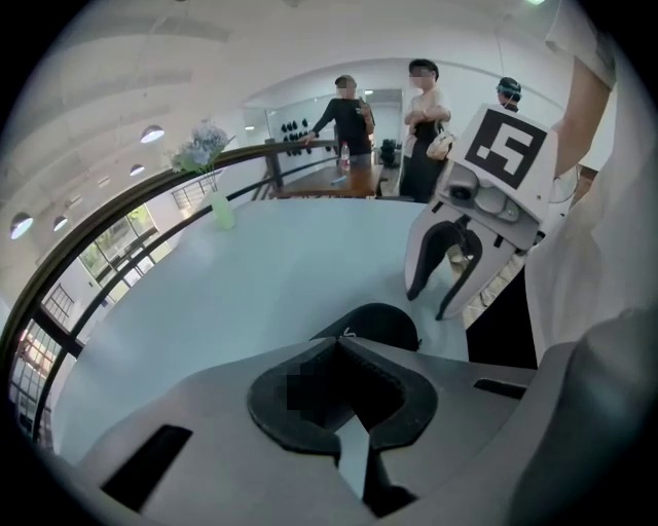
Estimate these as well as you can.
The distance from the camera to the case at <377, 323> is 13.6 cm.
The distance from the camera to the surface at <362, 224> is 35.7 cm.
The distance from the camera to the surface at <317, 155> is 355.5 cm.
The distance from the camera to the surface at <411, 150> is 99.2 cm.
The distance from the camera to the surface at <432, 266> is 15.8 cm.
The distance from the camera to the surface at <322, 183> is 88.1 cm.
